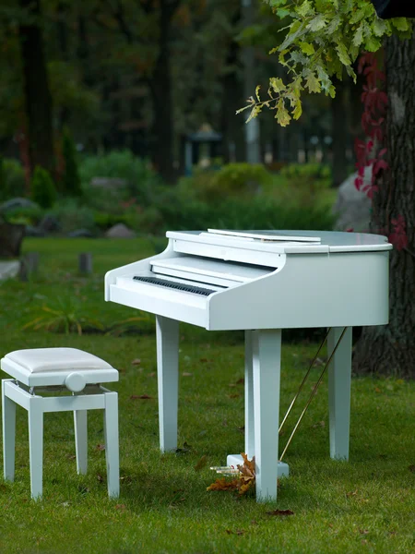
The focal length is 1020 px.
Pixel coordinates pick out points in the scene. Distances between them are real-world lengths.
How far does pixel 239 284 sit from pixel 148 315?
655cm

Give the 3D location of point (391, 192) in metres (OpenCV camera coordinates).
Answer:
(1.52, -0.70, 8.40)

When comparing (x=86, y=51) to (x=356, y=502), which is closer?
(x=356, y=502)

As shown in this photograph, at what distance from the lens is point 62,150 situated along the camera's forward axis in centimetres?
2648

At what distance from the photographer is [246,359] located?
5770 millimetres

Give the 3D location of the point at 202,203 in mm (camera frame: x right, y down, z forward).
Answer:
(-108, -1555, 21609)

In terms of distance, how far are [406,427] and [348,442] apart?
114 cm

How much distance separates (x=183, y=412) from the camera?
7688mm

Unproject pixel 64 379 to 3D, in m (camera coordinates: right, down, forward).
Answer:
(-0.72, 0.52, 5.11)

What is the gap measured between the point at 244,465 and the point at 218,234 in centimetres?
132

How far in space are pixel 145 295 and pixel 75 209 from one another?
59.6 ft

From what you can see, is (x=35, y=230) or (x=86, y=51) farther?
(x=86, y=51)

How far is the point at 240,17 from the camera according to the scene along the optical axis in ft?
122

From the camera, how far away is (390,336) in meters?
8.64

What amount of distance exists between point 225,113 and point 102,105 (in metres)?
8.82

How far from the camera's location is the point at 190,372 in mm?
9250

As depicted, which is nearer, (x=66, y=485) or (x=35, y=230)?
(x=66, y=485)

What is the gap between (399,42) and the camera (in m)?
8.25

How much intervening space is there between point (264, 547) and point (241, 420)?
2.87 meters

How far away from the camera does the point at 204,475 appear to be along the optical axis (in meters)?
5.83

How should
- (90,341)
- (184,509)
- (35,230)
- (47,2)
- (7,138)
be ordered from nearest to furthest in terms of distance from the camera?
(184,509), (90,341), (35,230), (47,2), (7,138)

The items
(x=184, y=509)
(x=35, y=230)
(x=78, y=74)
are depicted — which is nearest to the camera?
(x=184, y=509)

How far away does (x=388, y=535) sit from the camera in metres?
4.75
